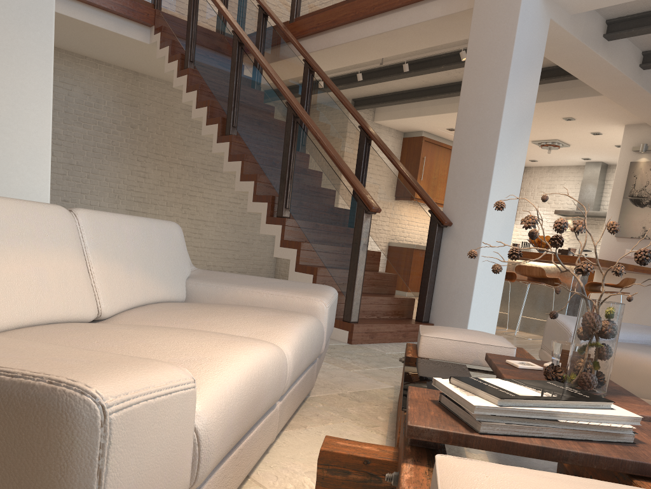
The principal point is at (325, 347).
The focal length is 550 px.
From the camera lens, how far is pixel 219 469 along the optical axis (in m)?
1.31

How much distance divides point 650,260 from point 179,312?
5.02 feet

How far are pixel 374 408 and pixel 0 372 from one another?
2.04 meters

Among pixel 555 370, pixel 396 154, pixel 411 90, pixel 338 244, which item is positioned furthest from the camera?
pixel 396 154

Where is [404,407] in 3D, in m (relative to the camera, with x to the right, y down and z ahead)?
(0.22, 0.16, 1.53)

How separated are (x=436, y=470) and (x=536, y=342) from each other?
531 centimetres

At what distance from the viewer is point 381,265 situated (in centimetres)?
1003

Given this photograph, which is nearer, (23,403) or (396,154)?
(23,403)

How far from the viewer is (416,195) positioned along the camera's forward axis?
31.4 ft

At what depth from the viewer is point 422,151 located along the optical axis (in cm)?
944

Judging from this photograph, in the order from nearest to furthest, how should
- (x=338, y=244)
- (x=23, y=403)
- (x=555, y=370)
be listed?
(x=23, y=403) < (x=555, y=370) < (x=338, y=244)

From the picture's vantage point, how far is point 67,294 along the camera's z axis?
173 cm

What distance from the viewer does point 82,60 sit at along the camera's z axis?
7.56m

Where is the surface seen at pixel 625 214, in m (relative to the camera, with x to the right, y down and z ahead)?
(4.11, -1.82, 7.58)

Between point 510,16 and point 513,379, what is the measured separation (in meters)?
4.06

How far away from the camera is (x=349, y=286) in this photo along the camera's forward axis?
14.1ft

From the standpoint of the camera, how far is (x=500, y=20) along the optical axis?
4355 mm

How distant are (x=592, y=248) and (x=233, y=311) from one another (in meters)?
10.2

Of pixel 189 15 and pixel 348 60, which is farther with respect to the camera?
pixel 348 60

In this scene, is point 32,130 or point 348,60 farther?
point 348,60

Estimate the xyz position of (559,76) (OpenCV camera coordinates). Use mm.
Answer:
(2686, -3121, 6371)

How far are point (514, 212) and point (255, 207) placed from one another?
2322mm

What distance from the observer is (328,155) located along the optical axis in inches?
174
